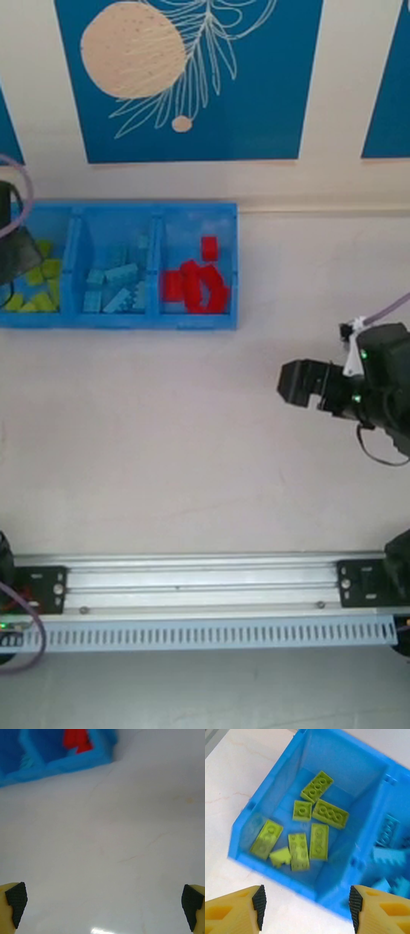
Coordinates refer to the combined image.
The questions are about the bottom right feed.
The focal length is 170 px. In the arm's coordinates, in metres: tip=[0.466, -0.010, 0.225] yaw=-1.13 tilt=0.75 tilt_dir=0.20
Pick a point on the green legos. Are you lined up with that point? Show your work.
Green legos: pixel (319, 841)
Going straight down, the gripper lands at: (284, 884)
Gap right in the picture ≈ 0.065 m
Gap up in the picture ≈ 0.072 m
Picture right, in the arm's axes = (cos(yaw), sin(yaw)) = (cos(-1.13), sin(-1.13)) = (0.427, -0.904)
Picture up, in the arm's axes = (-sin(yaw), cos(yaw)) = (0.904, 0.427)
Move = gap right · picture right + gap up · picture up = 0.065 · (0.427, -0.904) + 0.072 · (0.904, 0.427) = (0.093, -0.028) m
Target = tip + move = (0.466, -0.010) + (0.093, -0.028) = (0.559, -0.038) m
Distance to move = √(0.093² + (-0.028)²) = 0.097 m
Lined up (within 0.02 m)? 0.097 ≥ 0.02, so no
